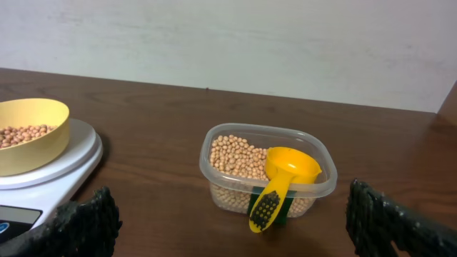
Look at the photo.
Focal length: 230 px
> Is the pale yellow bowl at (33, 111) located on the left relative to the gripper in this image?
Yes.
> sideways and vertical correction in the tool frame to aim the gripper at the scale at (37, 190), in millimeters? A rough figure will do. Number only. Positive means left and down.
218, 104
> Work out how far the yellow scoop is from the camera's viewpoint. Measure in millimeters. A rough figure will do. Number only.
283
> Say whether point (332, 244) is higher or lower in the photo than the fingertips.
Lower.
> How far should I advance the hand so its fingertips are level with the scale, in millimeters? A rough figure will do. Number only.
136
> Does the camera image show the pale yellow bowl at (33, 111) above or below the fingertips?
Above.
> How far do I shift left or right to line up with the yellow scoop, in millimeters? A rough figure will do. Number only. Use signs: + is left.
-78
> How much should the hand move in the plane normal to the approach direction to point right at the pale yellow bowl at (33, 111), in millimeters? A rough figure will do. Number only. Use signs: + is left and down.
268, 41
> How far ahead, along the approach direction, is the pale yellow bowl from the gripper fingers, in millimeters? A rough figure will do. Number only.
225
